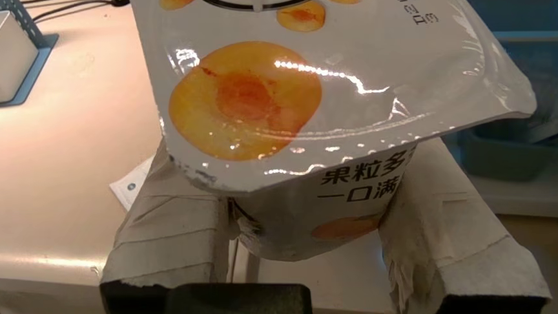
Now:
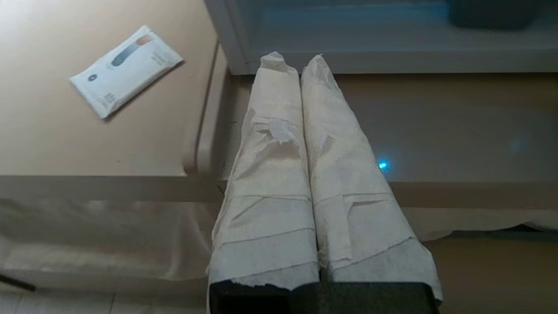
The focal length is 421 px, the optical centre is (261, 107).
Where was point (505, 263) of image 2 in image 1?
out of view
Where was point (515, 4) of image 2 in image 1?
[521, 165]
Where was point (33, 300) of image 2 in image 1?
out of view
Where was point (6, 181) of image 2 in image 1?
[45, 286]
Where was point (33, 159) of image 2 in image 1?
[73, 267]
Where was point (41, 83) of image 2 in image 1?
[81, 187]
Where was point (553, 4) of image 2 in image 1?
[554, 158]
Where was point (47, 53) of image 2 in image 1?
[87, 155]
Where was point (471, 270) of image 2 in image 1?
out of view
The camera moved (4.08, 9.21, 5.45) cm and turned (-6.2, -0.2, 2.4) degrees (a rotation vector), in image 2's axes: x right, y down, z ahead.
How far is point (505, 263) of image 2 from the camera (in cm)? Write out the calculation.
Same point in image 1: out of view, so can't triangulate
Depth ~ 78.0 cm
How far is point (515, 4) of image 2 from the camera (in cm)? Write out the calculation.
Same point in image 1: (521, 165)
Lens distortion: small
Without the rotation = (521, 165) rotated by (6.2, 0.2, -2.4) degrees = (522, 108)
Parallax in y = 108 - 4 = 104 px
Pixels from centre = 108 - 107 = 1 px
Depth = (focal length * move down - pixels from centre * move ahead) / parallax = (421 * 9.21 - 1 * 5.45) / 104 = (3877.41 - 5.45) / 104 = 3871.96 / 104 = 37.2 cm
